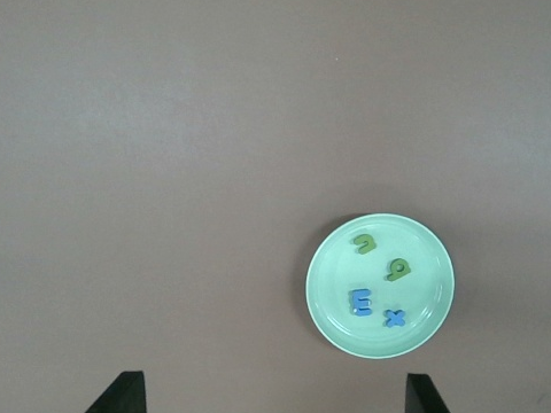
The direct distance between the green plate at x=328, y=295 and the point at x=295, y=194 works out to 15 cm.
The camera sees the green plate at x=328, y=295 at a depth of 61 cm.
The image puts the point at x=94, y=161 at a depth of 60 cm.
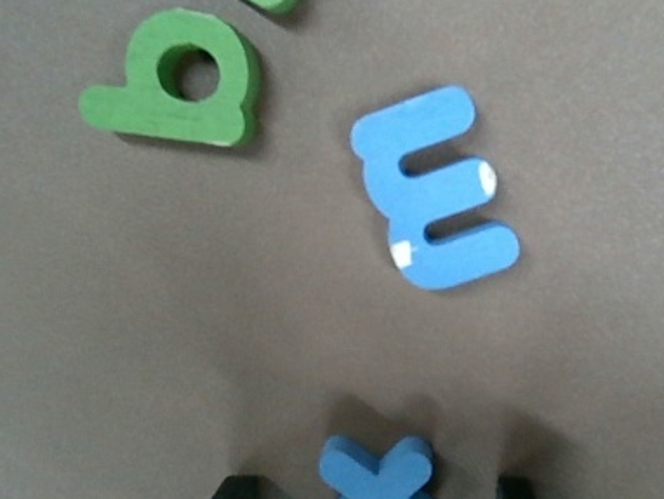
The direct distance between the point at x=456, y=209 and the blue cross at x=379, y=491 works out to 6 cm.
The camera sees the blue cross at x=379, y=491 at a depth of 14 cm.
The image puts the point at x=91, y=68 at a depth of 14 cm.
